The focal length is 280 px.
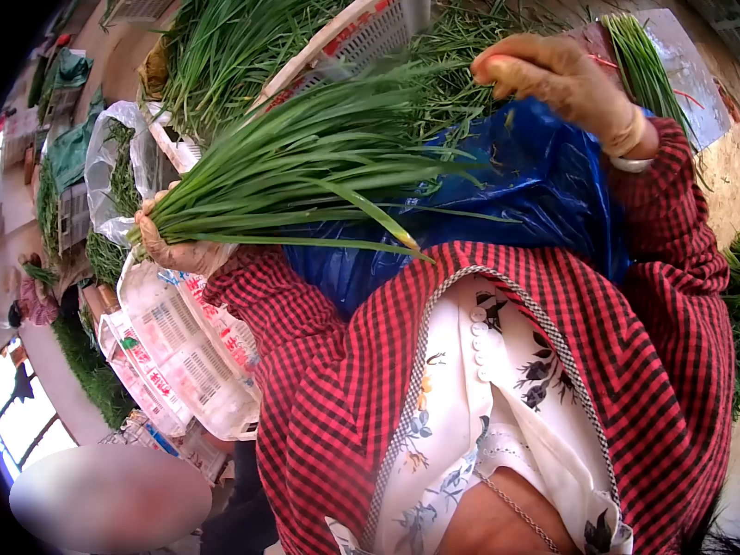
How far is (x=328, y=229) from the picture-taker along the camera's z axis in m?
0.380

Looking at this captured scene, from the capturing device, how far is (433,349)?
0.651 ft

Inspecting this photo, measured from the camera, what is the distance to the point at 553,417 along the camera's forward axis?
0.440ft

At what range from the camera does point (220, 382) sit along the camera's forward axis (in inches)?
38.96

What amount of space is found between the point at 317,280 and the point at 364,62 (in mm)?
519

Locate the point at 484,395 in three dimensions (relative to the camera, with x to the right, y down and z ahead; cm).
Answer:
(7.3, 7.8, 16.3)

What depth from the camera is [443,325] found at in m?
0.205

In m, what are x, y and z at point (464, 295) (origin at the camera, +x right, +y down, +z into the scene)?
(0.074, 0.014, 0.214)

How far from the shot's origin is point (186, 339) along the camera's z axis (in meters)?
0.940

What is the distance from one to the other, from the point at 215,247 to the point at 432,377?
26.7 cm

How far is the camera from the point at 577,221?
0.281m

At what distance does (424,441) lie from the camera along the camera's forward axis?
0.161 metres

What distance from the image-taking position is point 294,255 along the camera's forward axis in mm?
383

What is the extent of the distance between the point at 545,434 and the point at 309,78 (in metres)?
0.601

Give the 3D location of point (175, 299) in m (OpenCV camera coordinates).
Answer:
(-0.802, 0.084, 0.961)

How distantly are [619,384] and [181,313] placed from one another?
126.8cm

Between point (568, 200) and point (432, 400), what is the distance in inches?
11.73
